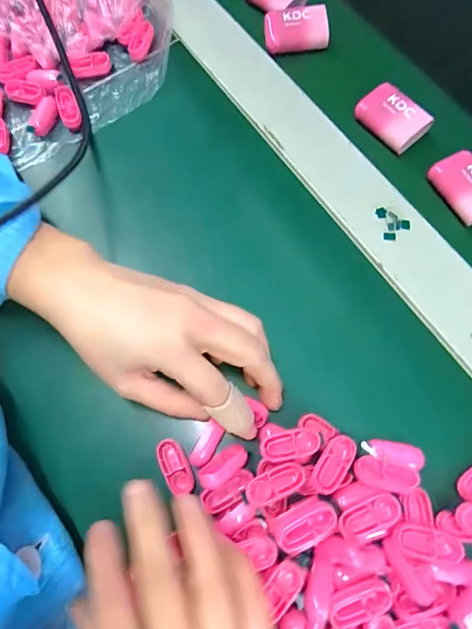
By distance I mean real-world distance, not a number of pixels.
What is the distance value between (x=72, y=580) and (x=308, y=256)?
0.358m

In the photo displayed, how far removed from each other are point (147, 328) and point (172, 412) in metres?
0.057

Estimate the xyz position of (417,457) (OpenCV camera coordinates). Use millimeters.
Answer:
(106, 85, 229)

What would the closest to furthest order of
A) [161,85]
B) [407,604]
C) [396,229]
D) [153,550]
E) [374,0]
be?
[153,550], [407,604], [396,229], [161,85], [374,0]

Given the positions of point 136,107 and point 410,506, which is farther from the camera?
point 136,107

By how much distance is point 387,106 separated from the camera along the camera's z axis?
0.312 meters

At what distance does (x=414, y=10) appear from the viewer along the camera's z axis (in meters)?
0.702

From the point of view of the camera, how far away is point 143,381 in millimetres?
218

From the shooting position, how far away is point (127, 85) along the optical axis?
1.104ft

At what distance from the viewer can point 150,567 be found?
0.160m

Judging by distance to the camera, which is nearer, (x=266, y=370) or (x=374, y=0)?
(x=266, y=370)

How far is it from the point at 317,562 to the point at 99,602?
0.115m

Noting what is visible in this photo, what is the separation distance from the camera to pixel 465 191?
290 mm

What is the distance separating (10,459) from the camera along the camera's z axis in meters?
0.216

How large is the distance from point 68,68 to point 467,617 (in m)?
0.458

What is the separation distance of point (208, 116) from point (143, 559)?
0.334 metres

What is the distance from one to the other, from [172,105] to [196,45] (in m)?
0.057

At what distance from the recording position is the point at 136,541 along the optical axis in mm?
165

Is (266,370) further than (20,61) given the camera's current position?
No

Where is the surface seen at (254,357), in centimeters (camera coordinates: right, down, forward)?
(1.0, 2.5, 21.4)

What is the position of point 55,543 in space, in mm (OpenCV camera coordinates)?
(-98, 125, 198)

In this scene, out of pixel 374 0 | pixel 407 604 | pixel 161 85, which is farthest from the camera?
pixel 374 0

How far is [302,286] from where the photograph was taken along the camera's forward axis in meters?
0.453
